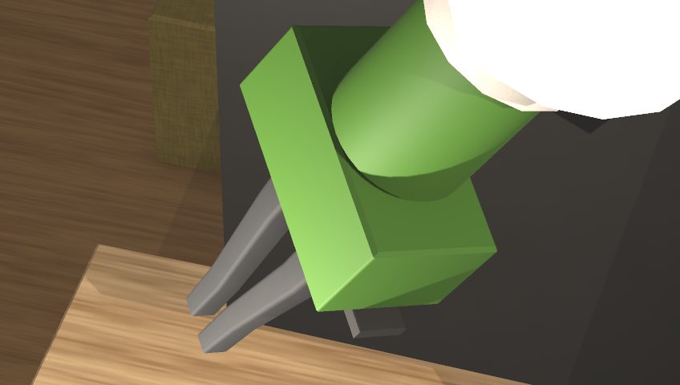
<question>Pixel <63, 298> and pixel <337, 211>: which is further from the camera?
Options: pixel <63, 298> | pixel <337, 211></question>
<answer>pixel <63, 298></answer>
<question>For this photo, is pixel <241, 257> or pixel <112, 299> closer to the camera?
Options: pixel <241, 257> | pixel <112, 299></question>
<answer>pixel <241, 257></answer>
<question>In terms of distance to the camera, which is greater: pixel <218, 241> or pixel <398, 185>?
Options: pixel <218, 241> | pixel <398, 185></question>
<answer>pixel <218, 241></answer>
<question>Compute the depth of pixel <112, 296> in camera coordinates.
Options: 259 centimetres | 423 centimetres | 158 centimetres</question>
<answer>158 centimetres</answer>
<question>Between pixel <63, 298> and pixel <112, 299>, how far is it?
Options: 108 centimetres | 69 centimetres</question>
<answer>108 centimetres</answer>
